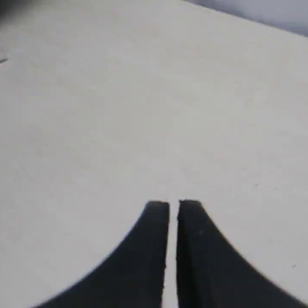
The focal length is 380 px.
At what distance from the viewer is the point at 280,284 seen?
37.3 cm

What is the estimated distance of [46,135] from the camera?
0.537 m

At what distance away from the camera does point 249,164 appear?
18.82 inches

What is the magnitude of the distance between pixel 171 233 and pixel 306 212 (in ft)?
1.162

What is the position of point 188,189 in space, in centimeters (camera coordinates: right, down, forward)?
(4.2, 4.3, 45.7)

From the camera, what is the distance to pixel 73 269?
0.398 meters

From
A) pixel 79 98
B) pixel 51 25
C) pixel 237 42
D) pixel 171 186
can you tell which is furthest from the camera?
pixel 51 25

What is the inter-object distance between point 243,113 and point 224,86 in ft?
0.217

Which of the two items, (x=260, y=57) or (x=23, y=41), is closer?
(x=260, y=57)

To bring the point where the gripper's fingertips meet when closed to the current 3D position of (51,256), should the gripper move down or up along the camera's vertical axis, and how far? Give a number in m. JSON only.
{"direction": "down", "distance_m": 0.084}

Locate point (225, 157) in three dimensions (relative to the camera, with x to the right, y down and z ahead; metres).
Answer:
(0.091, 0.005, 0.488)

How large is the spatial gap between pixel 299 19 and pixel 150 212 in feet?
2.263

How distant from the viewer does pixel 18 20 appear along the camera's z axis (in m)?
0.772

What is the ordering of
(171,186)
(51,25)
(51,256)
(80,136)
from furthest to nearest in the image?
(51,25)
(80,136)
(171,186)
(51,256)

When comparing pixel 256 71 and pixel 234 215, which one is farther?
pixel 256 71

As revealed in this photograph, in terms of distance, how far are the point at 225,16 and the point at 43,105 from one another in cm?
39.5

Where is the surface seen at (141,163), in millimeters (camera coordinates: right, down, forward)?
(-16, 12, 490)

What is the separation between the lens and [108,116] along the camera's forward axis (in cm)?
55.6

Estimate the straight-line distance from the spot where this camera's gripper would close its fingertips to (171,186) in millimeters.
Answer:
342

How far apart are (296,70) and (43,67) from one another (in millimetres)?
418

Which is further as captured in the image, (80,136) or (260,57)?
(260,57)

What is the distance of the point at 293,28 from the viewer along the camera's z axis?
0.705 meters

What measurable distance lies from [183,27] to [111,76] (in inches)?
7.60

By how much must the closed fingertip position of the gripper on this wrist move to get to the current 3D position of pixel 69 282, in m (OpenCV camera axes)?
(-0.090, 0.104, 0.268)

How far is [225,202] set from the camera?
17.42 inches

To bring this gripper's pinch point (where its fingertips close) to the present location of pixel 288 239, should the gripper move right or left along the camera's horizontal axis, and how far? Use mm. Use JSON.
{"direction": "right", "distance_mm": 136}

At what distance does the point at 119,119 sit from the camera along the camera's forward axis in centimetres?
55.0
